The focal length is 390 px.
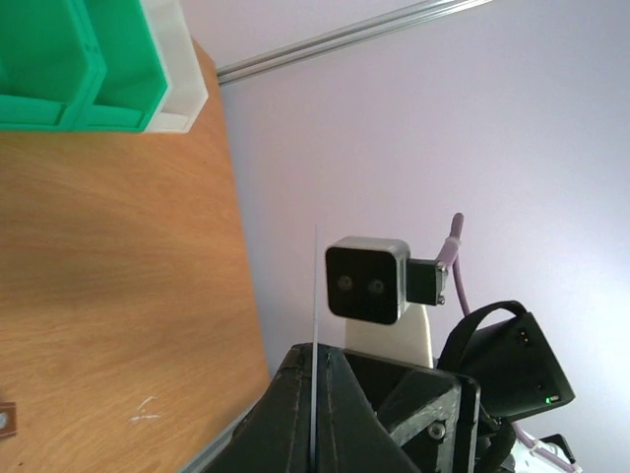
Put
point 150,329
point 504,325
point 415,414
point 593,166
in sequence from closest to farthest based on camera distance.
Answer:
point 415,414 < point 504,325 < point 150,329 < point 593,166

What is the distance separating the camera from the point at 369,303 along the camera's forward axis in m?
0.202

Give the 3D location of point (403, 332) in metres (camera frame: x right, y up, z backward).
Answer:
(0.049, -0.054, -0.208)

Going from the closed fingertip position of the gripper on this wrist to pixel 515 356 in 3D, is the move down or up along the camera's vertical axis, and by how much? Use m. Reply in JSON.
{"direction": "down", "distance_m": 0.043}

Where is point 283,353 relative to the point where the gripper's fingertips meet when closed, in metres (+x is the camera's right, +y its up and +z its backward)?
(-0.059, -0.209, -0.685)

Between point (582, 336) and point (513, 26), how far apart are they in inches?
23.87

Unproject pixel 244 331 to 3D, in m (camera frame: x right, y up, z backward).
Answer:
(-0.120, -0.175, -0.688)

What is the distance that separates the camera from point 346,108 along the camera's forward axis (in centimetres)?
81.8

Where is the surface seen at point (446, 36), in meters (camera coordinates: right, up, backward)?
(0.277, 0.404, -0.787)

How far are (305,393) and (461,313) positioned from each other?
2.368 feet

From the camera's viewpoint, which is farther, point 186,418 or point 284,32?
point 284,32

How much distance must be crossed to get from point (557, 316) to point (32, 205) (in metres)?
0.795

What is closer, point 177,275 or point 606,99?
point 177,275

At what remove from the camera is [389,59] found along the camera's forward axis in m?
0.811

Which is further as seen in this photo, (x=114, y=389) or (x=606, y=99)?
(x=606, y=99)

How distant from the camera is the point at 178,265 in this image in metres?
0.522

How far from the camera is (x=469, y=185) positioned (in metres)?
0.749

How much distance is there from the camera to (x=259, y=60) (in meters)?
0.854

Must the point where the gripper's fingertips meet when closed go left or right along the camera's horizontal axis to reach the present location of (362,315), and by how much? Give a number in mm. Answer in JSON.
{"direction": "right", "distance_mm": 26}

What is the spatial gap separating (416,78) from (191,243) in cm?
56.5

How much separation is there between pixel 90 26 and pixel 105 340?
27.9 centimetres

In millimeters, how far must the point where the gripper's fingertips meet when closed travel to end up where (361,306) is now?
112

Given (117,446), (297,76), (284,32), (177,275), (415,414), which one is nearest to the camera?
(415,414)

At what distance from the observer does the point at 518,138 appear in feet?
2.417

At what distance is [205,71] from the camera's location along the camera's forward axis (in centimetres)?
78.1

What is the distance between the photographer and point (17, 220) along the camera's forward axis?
0.305 metres

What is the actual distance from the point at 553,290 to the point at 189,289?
24.97 inches
